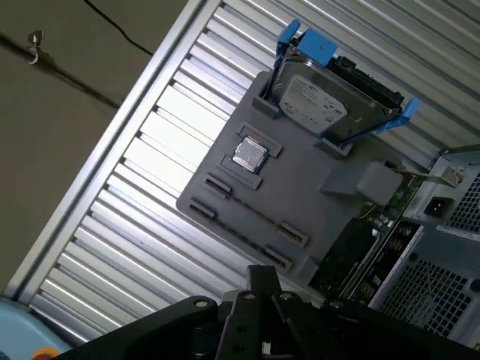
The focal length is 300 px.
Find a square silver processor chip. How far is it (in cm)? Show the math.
Pixel: (250, 154)
Edge pixels: (237, 146), (261, 162)
Size in pixels = √((261 − 237)² + (162 − 146)²) = 29 px
Physical size ≈ 3.5 cm
Distance = focal length × physical size / size in pixels = 300 × 3.5 / 29 = 36.2 cm
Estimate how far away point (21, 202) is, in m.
1.143
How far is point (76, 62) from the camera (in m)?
1.136
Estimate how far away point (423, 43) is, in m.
0.380
